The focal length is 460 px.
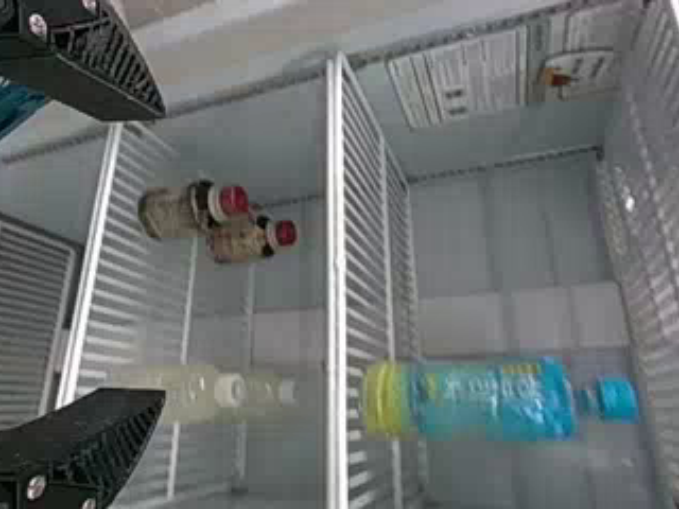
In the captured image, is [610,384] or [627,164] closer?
[610,384]

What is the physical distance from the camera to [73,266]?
971 mm

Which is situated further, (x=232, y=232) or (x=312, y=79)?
(x=232, y=232)

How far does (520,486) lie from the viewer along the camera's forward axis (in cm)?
60.1

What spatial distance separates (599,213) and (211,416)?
0.577 m

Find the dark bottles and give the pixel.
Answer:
[179, 211]

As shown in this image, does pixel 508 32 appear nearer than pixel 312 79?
Yes

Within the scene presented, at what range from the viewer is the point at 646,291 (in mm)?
529

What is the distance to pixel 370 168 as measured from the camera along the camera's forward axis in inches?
21.10

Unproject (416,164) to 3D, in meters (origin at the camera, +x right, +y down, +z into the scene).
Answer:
(0.116, -0.136, 0.695)

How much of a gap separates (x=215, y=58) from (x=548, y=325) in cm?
53.0

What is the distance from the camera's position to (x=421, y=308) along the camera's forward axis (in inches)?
27.04

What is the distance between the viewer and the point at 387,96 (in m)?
0.546

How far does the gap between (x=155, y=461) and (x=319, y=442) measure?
23.9 cm

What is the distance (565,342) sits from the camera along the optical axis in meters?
0.607

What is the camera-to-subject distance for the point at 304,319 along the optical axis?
749mm

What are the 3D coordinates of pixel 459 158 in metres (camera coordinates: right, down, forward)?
(0.175, -0.142, 0.678)

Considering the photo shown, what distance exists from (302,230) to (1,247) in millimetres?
563
